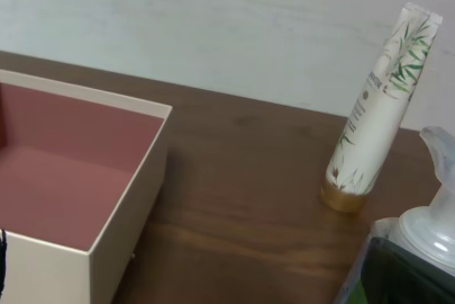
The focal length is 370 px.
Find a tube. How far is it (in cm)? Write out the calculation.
Pixel: (366, 139)
Edges: (335, 208), (422, 8)
Size in the image = sqrt((422 - 335)**2 + (208 - 8)**2) = 218 px
Physical size ~ 20.3 cm
Depth = focal length * physical size / size in the image = 370 * 20.3 / 218 = 34.5 cm
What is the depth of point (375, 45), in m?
0.53
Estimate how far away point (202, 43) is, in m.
0.57
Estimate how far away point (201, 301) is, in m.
0.28
